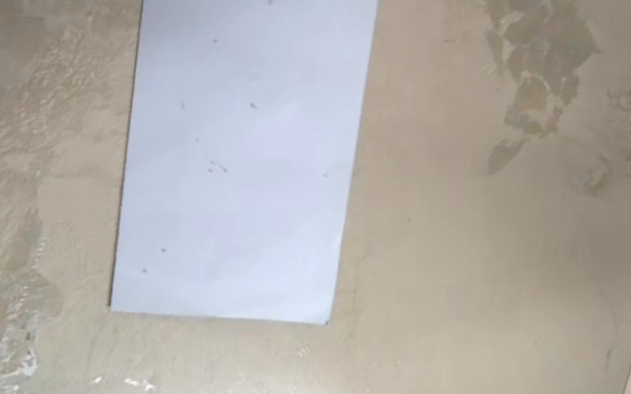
camera depth of point column 238, row 11: 20 centimeters
d(point column 65, row 231, point column 221, row 229): 5 centimeters
distance camera to point column 221, row 229: 20 centimeters
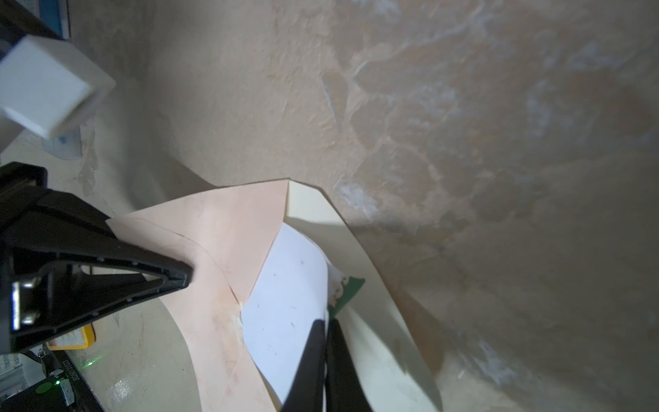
camera depth of point column 539, row 346: 8 centimeters
d(point column 520, row 63, point column 346, row 148): 6 centimeters
distance camera to point column 305, row 263: 11 centimeters
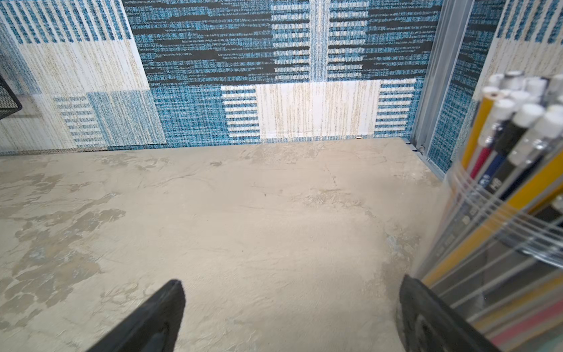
camera depth of point column 465, row 341: 6 centimeters
d(point column 465, row 341, point column 201, row 110): 50 centimeters
distance camera to point column 238, row 22: 40 centimeters
